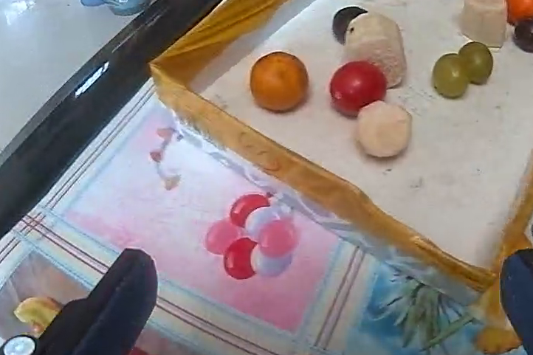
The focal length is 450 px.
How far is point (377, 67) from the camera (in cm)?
24.6
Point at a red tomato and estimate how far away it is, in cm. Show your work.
Location: (358, 88)
Edges: (330, 100), (382, 71)
Span in pixels = sqrt((382 - 330)**2 + (100 - 71)**2) = 60 px
True span ~ 3.2 cm
Distance = focal length * true span / span in pixels = 450 * 3.2 / 60 = 24.0 cm
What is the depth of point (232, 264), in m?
0.19
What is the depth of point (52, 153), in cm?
21.5
